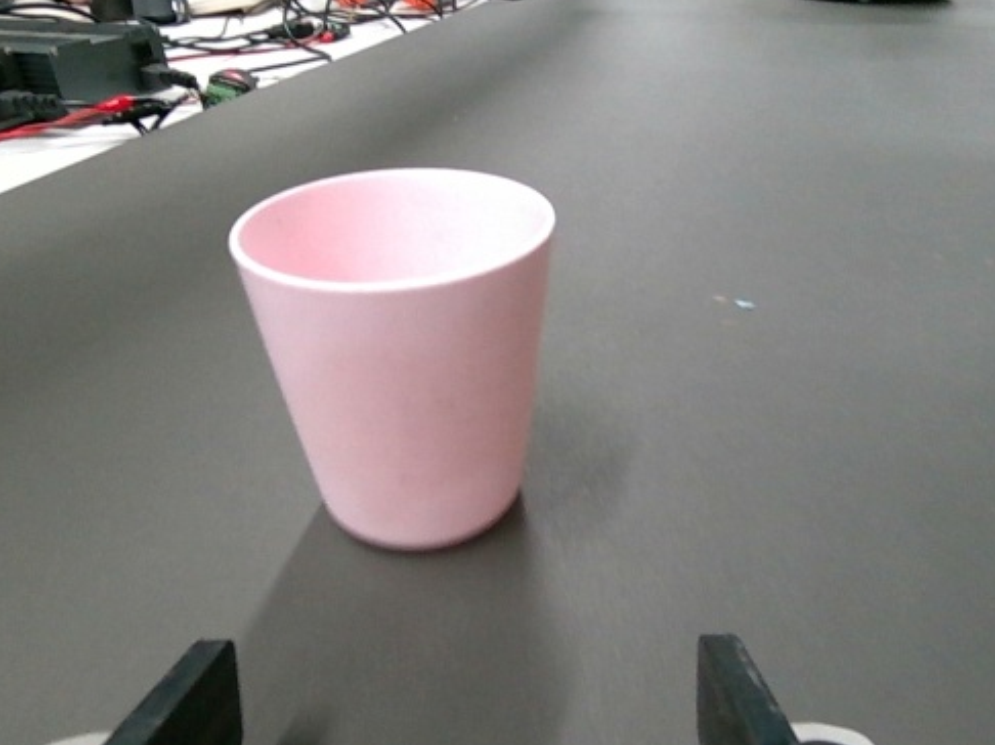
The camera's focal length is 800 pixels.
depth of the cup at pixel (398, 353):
17 centimetres.
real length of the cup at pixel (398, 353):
10 centimetres.
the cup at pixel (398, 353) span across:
6 centimetres.
